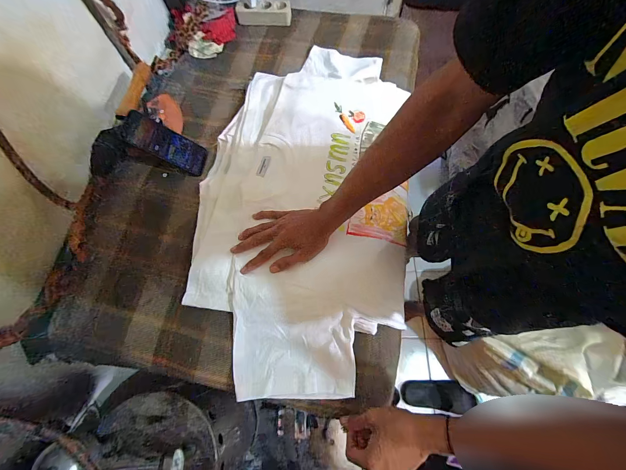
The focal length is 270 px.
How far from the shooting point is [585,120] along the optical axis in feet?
0.66

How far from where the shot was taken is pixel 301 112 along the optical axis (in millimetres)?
655

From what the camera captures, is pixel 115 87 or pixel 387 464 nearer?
pixel 387 464

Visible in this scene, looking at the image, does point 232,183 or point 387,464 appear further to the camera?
point 232,183

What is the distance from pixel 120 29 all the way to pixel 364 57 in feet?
1.97

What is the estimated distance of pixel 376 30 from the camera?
791 millimetres

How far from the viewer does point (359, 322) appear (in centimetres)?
47.8

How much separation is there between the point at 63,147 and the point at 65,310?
334 mm

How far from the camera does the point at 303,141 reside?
633 millimetres

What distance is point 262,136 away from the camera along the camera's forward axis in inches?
25.39

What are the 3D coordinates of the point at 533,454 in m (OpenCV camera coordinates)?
(0.500, 0.497, 0.621)

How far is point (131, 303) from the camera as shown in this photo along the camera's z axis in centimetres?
53.3

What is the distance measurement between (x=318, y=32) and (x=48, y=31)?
0.63m

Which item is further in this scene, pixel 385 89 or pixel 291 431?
pixel 291 431

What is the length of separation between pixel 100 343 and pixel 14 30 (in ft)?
1.88

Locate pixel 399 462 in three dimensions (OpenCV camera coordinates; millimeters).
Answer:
(113, 297, 358)

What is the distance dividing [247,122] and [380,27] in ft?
1.66

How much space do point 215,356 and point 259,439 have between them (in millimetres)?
681

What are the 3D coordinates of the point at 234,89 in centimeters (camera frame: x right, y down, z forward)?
(-21.6, -40.2, 75.6)

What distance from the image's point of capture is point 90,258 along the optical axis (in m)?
0.53

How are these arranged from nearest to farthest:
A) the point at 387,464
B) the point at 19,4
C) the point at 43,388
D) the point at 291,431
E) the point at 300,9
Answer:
the point at 387,464 < the point at 19,4 < the point at 43,388 < the point at 300,9 < the point at 291,431

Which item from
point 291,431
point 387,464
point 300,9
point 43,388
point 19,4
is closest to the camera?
point 387,464

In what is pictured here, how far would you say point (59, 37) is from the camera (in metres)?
0.54
